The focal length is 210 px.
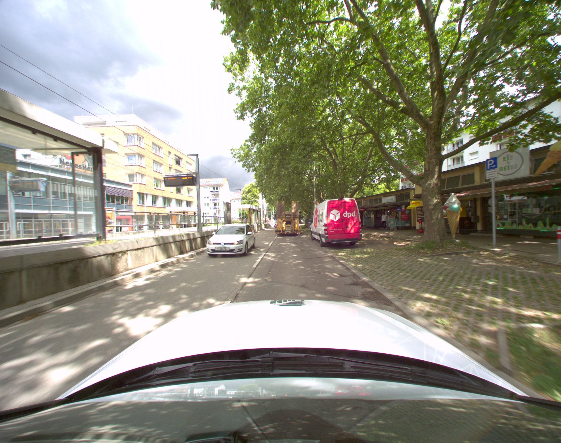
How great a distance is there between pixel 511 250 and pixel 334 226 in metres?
6.31

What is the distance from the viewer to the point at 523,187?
26.1 ft

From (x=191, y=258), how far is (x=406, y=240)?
1173cm

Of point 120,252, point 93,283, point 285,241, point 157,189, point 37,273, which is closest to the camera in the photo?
point 37,273

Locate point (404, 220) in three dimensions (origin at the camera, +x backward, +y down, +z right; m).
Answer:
(-20.00, 0.04, 11.45)

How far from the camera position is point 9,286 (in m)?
3.50

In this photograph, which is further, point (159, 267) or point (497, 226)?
point (497, 226)

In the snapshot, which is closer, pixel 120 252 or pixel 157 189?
pixel 120 252

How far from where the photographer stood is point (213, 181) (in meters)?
74.2

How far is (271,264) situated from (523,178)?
11.5m

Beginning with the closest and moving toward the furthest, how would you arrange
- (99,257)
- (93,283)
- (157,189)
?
(93,283) → (99,257) → (157,189)

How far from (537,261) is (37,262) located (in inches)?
468

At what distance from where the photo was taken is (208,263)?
7.84 m

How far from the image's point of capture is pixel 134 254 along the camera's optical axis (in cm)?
636

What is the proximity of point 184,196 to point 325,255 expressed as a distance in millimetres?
40982

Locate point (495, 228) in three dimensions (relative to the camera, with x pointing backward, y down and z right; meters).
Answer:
(-10.86, 0.42, 10.90)

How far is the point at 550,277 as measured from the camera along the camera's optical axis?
15.2ft

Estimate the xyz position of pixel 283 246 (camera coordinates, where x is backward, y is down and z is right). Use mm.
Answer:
(-12820, 1587, -40)

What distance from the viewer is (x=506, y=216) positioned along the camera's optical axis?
10429mm

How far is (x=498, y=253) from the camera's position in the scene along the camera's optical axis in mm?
7031

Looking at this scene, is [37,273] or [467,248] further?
[467,248]

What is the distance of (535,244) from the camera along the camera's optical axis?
7.61 metres

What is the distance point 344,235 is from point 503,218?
26.4 feet
